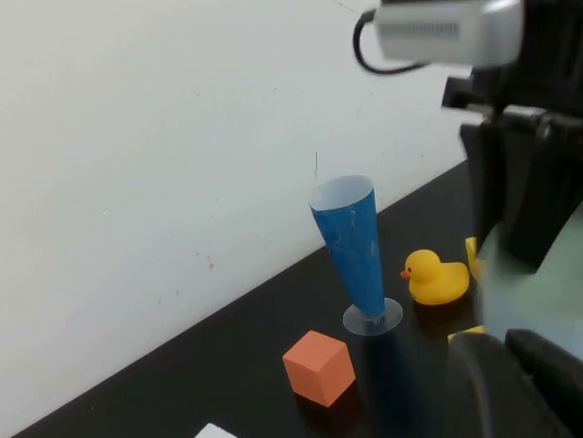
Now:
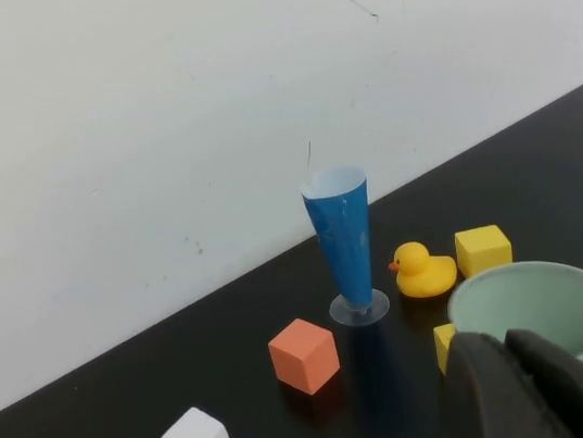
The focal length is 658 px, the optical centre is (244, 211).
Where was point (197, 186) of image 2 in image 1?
[205, 201]
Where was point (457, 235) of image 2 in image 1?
[468, 240]
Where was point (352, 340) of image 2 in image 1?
[366, 350]
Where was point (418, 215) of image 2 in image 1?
[427, 222]
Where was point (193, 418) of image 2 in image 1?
[210, 435]
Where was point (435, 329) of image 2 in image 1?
[450, 337]
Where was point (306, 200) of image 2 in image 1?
[314, 212]
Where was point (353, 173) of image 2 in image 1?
[360, 183]
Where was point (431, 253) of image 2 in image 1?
[442, 260]
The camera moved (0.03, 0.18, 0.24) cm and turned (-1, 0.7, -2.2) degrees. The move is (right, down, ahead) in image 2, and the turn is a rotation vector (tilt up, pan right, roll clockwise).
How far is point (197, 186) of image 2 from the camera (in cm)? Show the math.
Match in image 1: (205, 201)
Lens distortion: small
With the camera's turn undone = (205, 201) rotated by (1, -0.7, 2.2) degrees = (198, 188)
Shift in y = 188 − 186 = 2 px, too small to triangulate
Depth by eye ≈ 65.4 cm
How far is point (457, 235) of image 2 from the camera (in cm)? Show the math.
Match in image 1: (468, 240)
Lens distortion: small
With the camera's turn undone = (468, 240) rotated by (1, -0.7, 2.2) degrees = (458, 237)
Shift in y = 237 − 235 = 2 px, too small to triangulate
Depth by eye ≈ 59.9 cm
